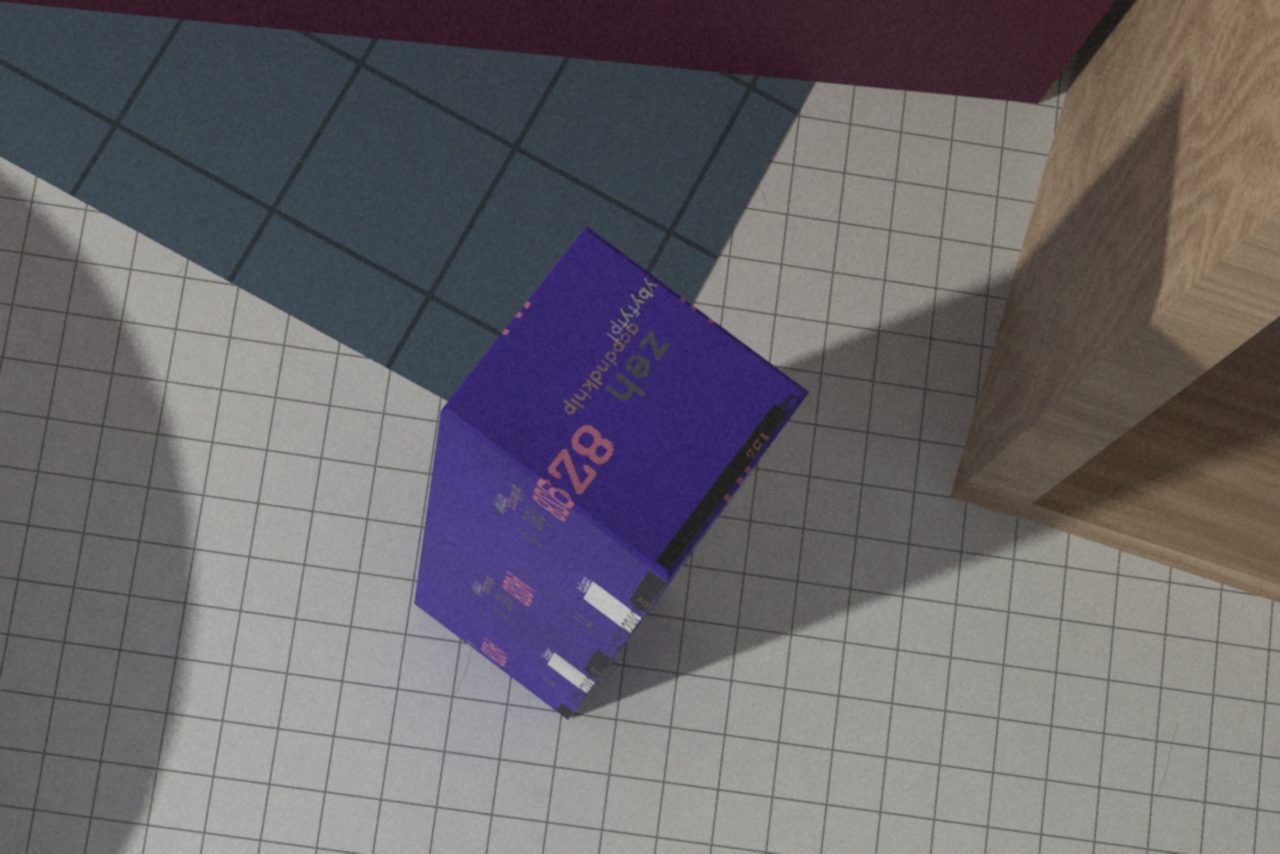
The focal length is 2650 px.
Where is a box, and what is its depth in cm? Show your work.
Position in the image: (588, 468)
Edge pixels: (460, 385), (689, 556)
Apparent span = sqrt((689 - 460)^2 + (556 - 385)^2) = 286 px
True span: about 4.3 cm
Depth = focal length * true span / apparent span = 2650 * 4.3 / 286 = 39.8 cm
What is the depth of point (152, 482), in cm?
59.1
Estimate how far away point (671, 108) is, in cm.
62.2
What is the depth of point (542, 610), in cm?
49.1
